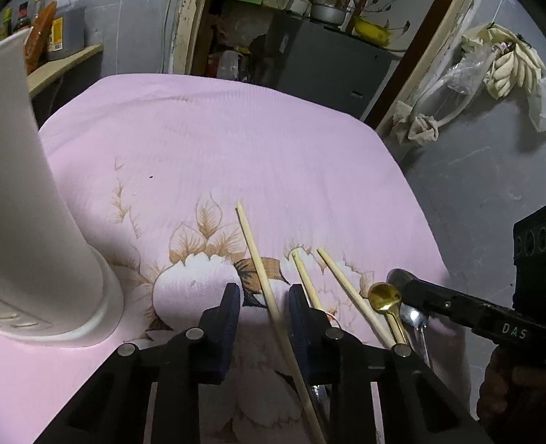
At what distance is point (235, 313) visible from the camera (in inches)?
3.89

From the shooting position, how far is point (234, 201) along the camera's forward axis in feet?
0.522

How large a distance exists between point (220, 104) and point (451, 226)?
711 millimetres

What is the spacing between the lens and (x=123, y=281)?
10.7 centimetres

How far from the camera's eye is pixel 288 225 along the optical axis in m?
0.164

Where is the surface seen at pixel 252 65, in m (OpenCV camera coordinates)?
(-0.121, -1.042, 1.263)

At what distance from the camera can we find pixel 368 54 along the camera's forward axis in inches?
30.07

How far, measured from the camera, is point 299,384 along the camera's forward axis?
10.0cm

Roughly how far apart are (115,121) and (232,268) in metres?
0.173

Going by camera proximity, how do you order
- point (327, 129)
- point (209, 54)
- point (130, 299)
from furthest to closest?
point (209, 54) → point (327, 129) → point (130, 299)

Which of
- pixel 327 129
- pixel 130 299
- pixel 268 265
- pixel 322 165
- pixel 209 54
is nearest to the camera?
pixel 130 299

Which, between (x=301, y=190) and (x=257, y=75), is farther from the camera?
(x=257, y=75)

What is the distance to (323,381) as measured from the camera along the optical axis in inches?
2.49

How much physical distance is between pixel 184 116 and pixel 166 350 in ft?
0.650

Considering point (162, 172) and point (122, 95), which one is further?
point (122, 95)

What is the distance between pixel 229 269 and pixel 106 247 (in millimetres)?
78

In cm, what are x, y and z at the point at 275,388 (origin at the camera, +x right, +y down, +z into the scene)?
(0.2, 8.6, 9.6)

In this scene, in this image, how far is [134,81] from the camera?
222mm

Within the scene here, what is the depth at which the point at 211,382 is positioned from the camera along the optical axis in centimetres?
6.3

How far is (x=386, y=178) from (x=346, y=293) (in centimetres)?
18.1

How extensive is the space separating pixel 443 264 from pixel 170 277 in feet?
0.917

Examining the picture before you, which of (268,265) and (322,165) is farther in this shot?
(322,165)

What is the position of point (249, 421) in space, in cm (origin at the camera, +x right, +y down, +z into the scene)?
(-1.0, 9.8, 8.1)
